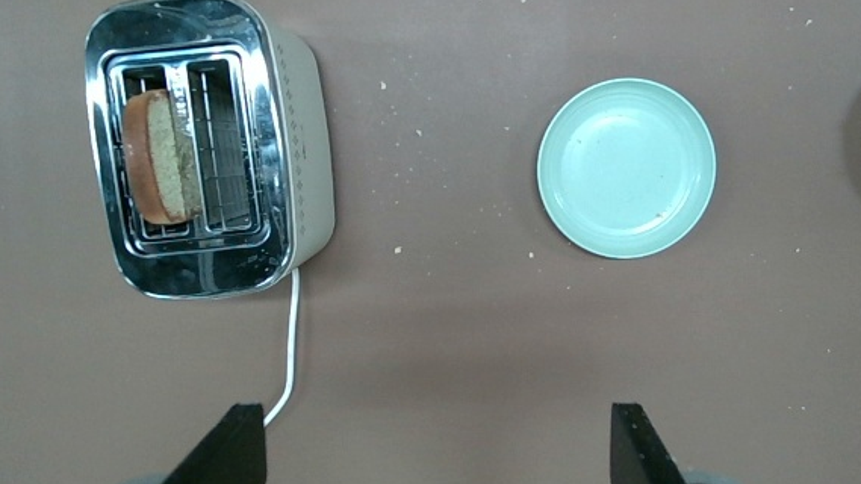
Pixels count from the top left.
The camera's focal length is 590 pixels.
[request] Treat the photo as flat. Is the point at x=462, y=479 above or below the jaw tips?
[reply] below
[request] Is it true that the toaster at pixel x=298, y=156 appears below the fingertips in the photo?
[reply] no
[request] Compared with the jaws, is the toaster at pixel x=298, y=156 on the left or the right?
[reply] left
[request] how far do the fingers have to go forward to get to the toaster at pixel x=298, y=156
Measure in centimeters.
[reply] ~35 cm
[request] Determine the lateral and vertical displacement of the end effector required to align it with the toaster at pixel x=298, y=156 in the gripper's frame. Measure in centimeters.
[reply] 15 cm left; 6 cm up
